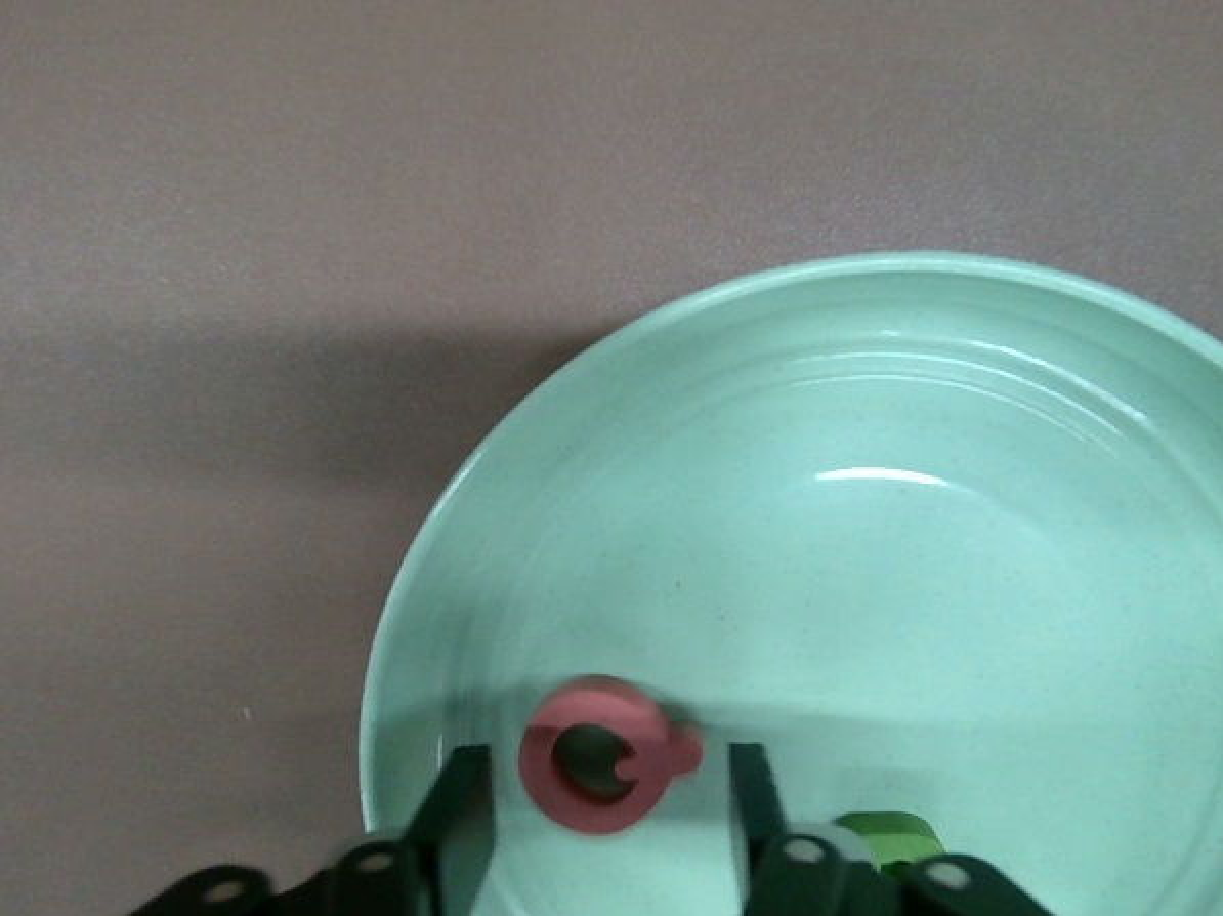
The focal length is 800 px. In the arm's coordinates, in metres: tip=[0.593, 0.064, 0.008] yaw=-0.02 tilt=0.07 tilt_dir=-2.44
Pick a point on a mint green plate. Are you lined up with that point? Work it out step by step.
Mint green plate: pixel (984, 554)
Where the gripper would land: (609, 779)
Error right in the picture: about 0.077 m
Error up in the picture: about 0.047 m
Picture right, in the arm's axes = (cos(yaw), sin(yaw)) = (cos(-0.02), sin(-0.02)) = (1.000, -0.020)
Picture up, in the arm's axes = (-sin(yaw), cos(yaw)) = (0.020, 1.000)
Move = error right * picture right + error up * picture up = 0.077 * (1.000, -0.020) + 0.047 * (0.020, 1.000) = (0.078, 0.045) m
Target = tip + move = (0.593, 0.064) + (0.078, 0.045) = (0.671, 0.109) m
Length of the move = sqrt(0.078^2 + 0.045^2) = 0.090 m
Lined up (within 0.02 m)? 0.090 >= 0.02, so no
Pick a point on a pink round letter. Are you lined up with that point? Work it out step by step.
Pink round letter: pixel (550, 779)
Where the gripper would land: (609, 779)
Error right in the picture: about -0.011 m
Error up in the picture: about 0.002 m
Picture right, in the arm's axes = (cos(yaw), sin(yaw)) = (cos(-0.02), sin(-0.02)) = (1.000, -0.020)
Picture up, in the arm's axes = (-sin(yaw), cos(yaw)) = (0.020, 1.000)
Move = error right * picture right + error up * picture up = -0.011 * (1.000, -0.020) + 0.002 * (0.020, 1.000) = (-0.011, 0.002) m
Target = tip + move = (0.593, 0.064) + (-0.011, 0.002) = (0.582, 0.066) m
Length of the move = sqrt((-0.011)^2 + 0.002^2) = 0.011 m
Lined up (within 0.02 m)? 0.011 < 0.02, so yes
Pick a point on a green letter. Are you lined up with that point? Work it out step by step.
Green letter: pixel (886, 837)
Where the gripper would land: (609, 779)
Error right in the picture: about 0.058 m
Error up in the picture: about -0.012 m
Picture right, in the arm's axes = (cos(yaw), sin(yaw)) = (cos(-0.02), sin(-0.02)) = (1.000, -0.020)
Picture up, in the arm's axes = (-sin(yaw), cos(yaw)) = (0.020, 1.000)
Move = error right * picture right + error up * picture up = 0.058 * (1.000, -0.020) + (-0.012) * (0.020, 1.000) = (0.058, -0.013) m
Target = tip + move = (0.593, 0.064) + (0.058, -0.013) = (0.651, 0.051) m
Length of the move = sqrt(0.058^2 + (-0.013)^2) = 0.059 m
Lined up (within 0.02 m)? 0.059 >= 0.02, so no
